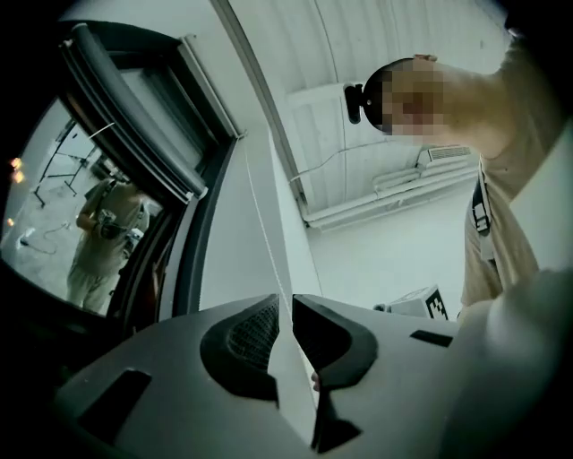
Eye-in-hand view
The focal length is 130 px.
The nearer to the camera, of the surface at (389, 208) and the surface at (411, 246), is the surface at (411, 246).
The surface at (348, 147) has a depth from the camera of 1.34 meters.
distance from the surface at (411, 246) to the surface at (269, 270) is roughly 2.17 meters
